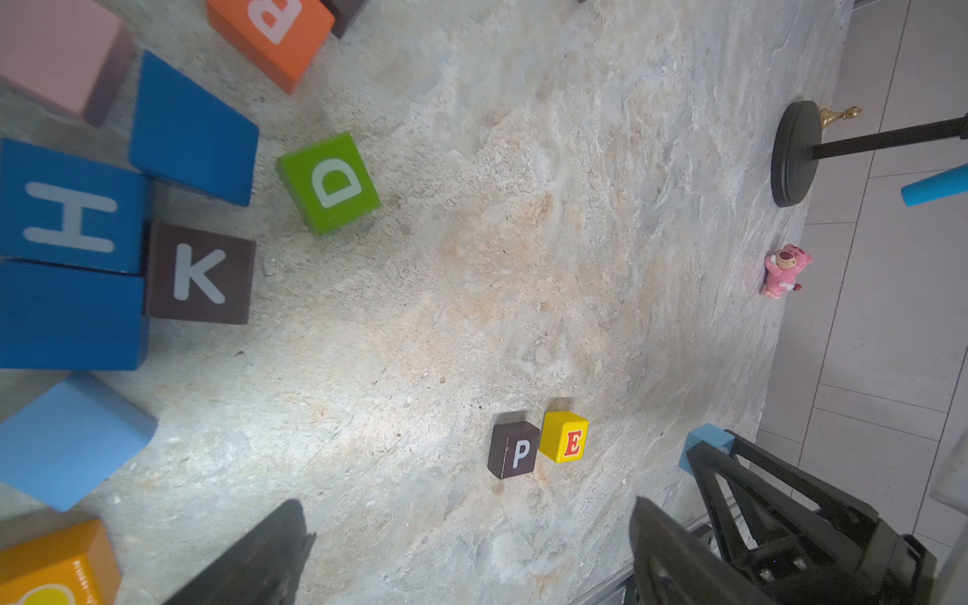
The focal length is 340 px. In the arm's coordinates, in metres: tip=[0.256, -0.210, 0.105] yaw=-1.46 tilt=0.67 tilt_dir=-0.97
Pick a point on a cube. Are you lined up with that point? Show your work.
Cube: at (75, 204)
Spot straight below the gripper: (364, 397)
Error right in the image ≈ -0.085 m
Error up in the image ≈ 0.080 m
Image right, in the arm's axes = (cos(yaw), sin(yaw)) = (cos(-1.46), sin(-1.46)) = (0.111, -0.994)
Image up, in the arm's axes = (-sin(yaw), cos(yaw)) = (0.994, 0.111)
Move = error right * image right + error up * image up = -0.085 * (0.111, -0.994) + 0.080 * (0.994, 0.111) = (0.070, 0.093) m
Target = tip + move = (0.256, -0.210) + (0.070, 0.093) = (0.326, -0.117) m
Distance to move = sqrt(0.070^2 + 0.093^2) = 0.116 m
Lined up (within 0.02 m)? 0.116 >= 0.02, so no
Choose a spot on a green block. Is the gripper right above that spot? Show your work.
Green block: at (324, 173)
Spot straight below the gripper: (364, 397)
Error right in the image ≈ -0.017 m
Error up in the image ≈ 0.095 m
Image right, in the arm's axes = (cos(yaw), sin(yaw)) = (cos(-1.46), sin(-1.46)) = (0.111, -0.994)
Image up, in the arm's axes = (-sin(yaw), cos(yaw)) = (0.994, 0.111)
Move = error right * image right + error up * image up = -0.017 * (0.111, -0.994) + 0.095 * (0.994, 0.111) = (0.093, 0.027) m
Target = tip + move = (0.256, -0.210) + (0.093, 0.027) = (0.349, -0.183) m
Distance to move = sqrt(0.093^2 + 0.027^2) = 0.097 m
Lined up (within 0.02 m)? 0.097 >= 0.02, so no
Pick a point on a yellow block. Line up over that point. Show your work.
Yellow block: at (566, 427)
Spot straight below the gripper: (364, 397)
Error right in the image ≈ 0.133 m
Error up in the image ≈ -0.046 m
Image right, in the arm's axes = (cos(yaw), sin(yaw)) = (cos(-1.46), sin(-1.46)) = (0.111, -0.994)
Image up, in the arm's axes = (-sin(yaw), cos(yaw)) = (0.994, 0.111)
Move = error right * image right + error up * image up = 0.133 * (0.111, -0.994) + (-0.046) * (0.994, 0.111) = (-0.031, -0.137) m
Target = tip + move = (0.256, -0.210) + (-0.031, -0.137) = (0.225, -0.347) m
Distance to move = sqrt((-0.031)^2 + (-0.137)^2) = 0.140 m
Lined up before moving (within 0.02 m)? 0.140 >= 0.02, so no
